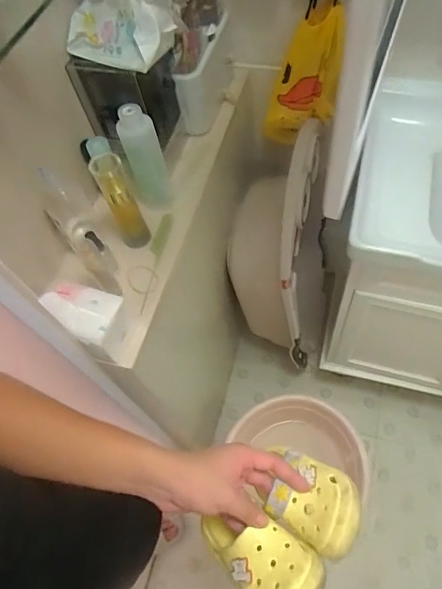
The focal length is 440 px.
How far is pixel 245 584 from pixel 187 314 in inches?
34.95

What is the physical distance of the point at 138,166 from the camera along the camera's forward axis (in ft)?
2.66

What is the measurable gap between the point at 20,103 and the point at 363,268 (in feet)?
2.16

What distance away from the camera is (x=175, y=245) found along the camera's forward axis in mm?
836

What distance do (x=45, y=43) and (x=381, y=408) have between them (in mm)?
1320

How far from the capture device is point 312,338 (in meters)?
1.62

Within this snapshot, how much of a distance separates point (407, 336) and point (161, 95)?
2.567ft

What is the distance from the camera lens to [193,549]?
1281 mm

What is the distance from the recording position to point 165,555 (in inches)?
51.27

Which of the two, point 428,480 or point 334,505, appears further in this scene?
point 428,480

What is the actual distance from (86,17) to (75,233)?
34.9cm

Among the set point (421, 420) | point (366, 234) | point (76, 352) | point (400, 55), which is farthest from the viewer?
point (421, 420)

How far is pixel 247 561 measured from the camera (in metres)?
0.47

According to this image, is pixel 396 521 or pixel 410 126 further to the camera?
pixel 396 521

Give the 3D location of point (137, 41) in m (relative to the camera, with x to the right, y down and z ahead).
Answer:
(-0.127, -0.395, 0.695)

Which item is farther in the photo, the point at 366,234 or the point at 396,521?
the point at 396,521

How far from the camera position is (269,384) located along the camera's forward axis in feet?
4.93

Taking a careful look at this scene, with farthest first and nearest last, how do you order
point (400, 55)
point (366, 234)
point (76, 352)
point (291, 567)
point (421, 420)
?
point (421, 420) > point (400, 55) > point (366, 234) > point (76, 352) > point (291, 567)

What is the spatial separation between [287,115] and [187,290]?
0.56 m

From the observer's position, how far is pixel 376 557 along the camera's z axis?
122.2cm

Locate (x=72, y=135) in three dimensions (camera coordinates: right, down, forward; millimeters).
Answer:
(-269, -295, 836)

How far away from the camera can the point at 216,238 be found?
4.347ft

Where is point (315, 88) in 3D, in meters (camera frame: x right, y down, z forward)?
(0.213, -0.459, 0.956)
